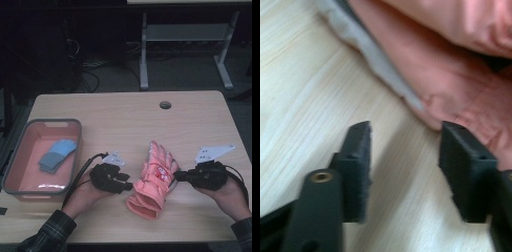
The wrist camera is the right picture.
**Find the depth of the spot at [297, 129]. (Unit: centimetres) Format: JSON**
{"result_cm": 13.2}

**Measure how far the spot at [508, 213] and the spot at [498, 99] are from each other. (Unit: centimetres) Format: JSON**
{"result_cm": 8.3}

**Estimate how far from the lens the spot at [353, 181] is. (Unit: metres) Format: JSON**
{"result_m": 0.074}

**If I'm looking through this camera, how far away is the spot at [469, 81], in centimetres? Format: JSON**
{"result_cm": 13.5}

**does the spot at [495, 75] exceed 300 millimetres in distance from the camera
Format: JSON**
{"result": false}

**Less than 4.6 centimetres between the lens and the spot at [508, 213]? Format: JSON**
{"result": false}

